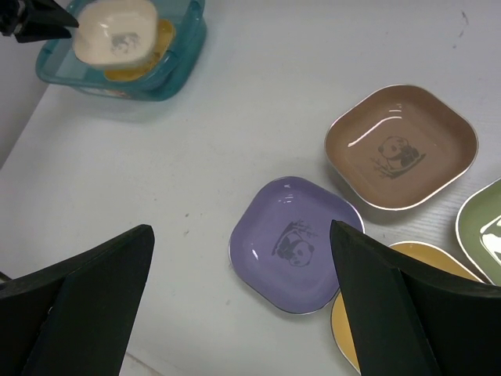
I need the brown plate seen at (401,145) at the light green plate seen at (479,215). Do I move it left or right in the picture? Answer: right
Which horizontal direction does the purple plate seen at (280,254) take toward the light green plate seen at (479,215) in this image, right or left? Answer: right
